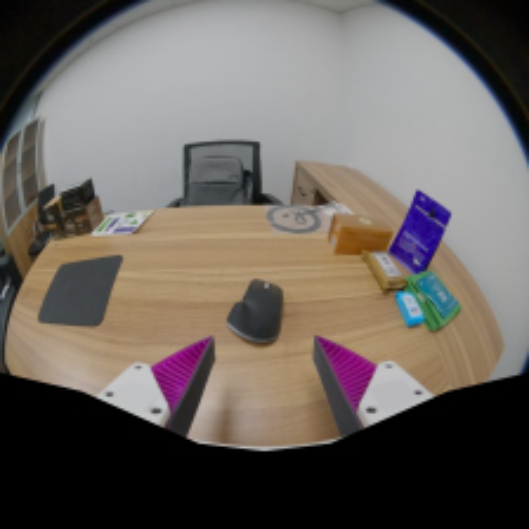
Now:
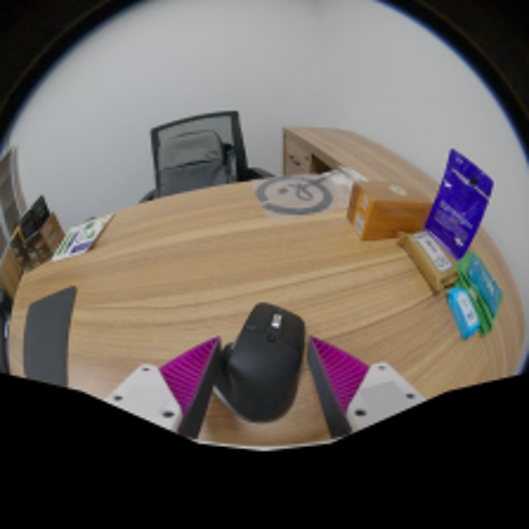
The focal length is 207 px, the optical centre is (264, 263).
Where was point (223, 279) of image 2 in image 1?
[239, 263]
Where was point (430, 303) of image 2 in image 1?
[379, 297]
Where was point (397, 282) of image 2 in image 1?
[354, 280]
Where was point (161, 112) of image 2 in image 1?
[191, 127]
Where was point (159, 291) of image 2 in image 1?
[196, 265]
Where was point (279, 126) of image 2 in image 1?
[293, 158]
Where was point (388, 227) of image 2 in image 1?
[354, 246]
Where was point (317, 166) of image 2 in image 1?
[318, 199]
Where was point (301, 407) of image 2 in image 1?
[278, 335]
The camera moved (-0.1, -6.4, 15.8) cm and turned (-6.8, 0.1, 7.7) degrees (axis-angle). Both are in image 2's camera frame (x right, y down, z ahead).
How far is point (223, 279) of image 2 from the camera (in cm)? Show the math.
In image 1: (239, 263)
Lens distortion: small
Corrected for the turn = (239, 263) rotated by (6.8, -0.1, -7.7) degrees = (237, 242)
Disparity in y = 242 - 279 = -37 px
Pixels from centre = 242 - 263 = -21 px
Depth = (focal length * move down - pixels from centre * move ahead) / disparity = (207 * (-6.4) - (-21) * 15.8) / (-37) = (-1324.8 - (-331.8)) / (-37) = -993 / (-37) = 26.8 cm
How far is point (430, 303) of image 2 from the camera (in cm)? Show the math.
In image 1: (379, 297)
Lens distortion: too large to triangulate
Depth ~ 22.1 cm
